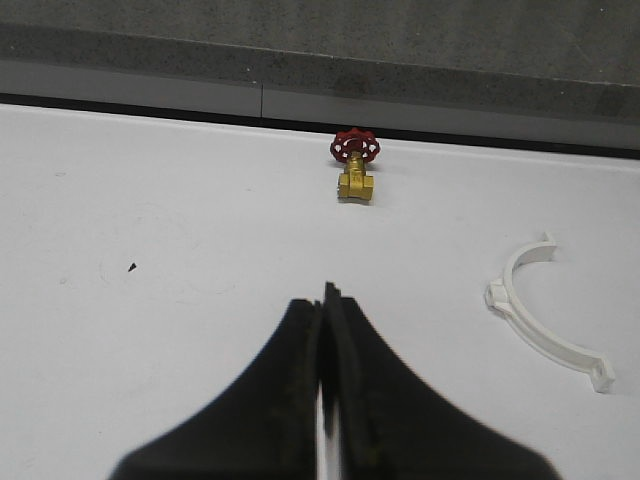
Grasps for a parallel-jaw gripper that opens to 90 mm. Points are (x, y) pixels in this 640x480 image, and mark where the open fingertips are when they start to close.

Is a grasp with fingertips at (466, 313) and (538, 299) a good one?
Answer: Yes

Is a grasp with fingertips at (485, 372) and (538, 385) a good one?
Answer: No

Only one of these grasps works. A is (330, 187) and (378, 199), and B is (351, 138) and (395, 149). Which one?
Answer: A

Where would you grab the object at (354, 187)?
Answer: [[328, 178], [382, 186]]

